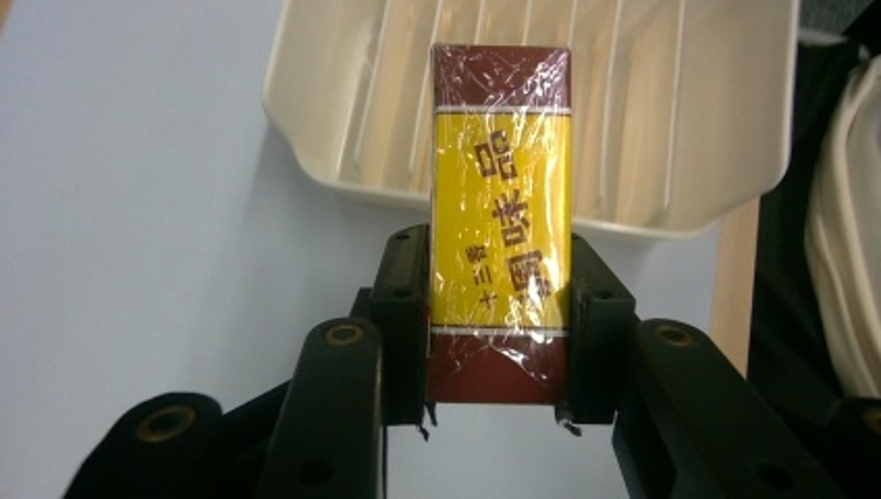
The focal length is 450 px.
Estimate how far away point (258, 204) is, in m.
0.29
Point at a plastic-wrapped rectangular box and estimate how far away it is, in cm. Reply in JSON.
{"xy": [499, 200], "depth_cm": 8.4}
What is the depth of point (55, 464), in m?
0.27
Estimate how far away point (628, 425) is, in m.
0.07
